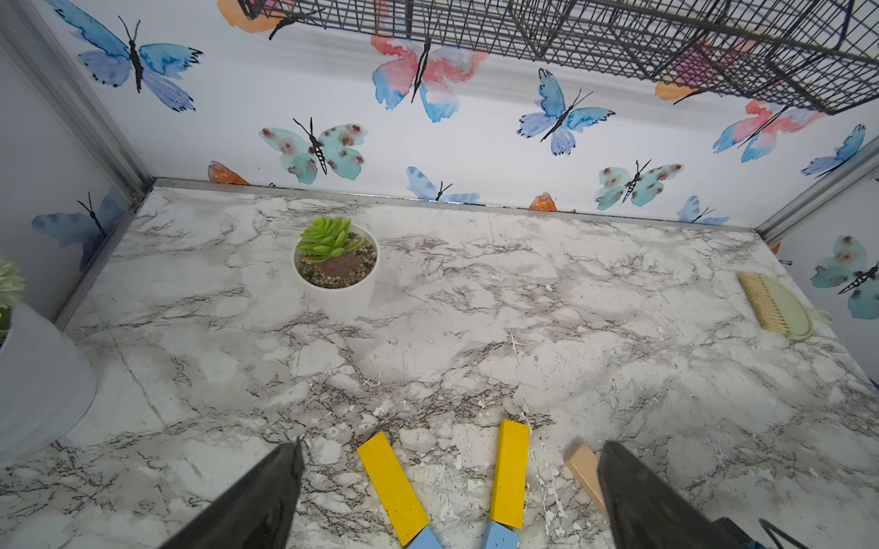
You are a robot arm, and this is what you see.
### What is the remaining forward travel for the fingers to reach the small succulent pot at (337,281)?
Around 228mm to go.

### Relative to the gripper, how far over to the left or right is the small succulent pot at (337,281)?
Maybe 113mm to the left.

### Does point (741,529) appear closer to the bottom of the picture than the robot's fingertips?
Yes.

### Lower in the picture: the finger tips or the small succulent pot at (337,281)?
The finger tips are lower in the picture.

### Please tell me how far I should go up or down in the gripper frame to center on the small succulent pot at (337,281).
Move the gripper 60mm down.

